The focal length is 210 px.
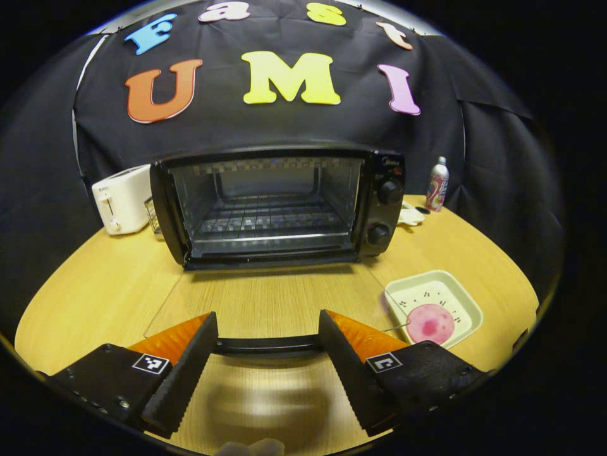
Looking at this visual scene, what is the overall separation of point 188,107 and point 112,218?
1.493 ft

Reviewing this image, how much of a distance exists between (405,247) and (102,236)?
691mm

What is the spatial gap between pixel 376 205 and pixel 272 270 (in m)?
0.178

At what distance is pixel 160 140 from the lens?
0.472 metres

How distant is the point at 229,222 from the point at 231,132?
1.342 feet

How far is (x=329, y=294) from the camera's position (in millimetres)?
249

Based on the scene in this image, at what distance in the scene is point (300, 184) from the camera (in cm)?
42.3

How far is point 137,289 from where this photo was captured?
21.1 centimetres

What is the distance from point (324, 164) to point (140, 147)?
2.103 feet

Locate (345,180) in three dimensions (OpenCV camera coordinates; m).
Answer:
(0.062, -0.077, 0.282)

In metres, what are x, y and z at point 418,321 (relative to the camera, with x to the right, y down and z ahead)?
(0.152, 0.129, 0.199)

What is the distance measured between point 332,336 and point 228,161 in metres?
0.206

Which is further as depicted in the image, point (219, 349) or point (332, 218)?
point (332, 218)

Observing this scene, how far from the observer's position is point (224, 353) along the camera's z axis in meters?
0.131

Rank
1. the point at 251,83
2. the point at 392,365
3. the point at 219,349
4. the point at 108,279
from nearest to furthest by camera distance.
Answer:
1. the point at 392,365
2. the point at 219,349
3. the point at 108,279
4. the point at 251,83

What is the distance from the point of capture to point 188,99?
0.443 meters

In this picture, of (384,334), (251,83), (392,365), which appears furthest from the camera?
(251,83)

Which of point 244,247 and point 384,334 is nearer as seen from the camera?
point 384,334

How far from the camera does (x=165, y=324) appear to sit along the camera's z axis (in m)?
0.174

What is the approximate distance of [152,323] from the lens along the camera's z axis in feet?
0.554

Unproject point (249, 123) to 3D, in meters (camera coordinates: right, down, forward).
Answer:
(-0.154, -0.374, 0.536)

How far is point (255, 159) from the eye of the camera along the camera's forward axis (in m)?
0.200
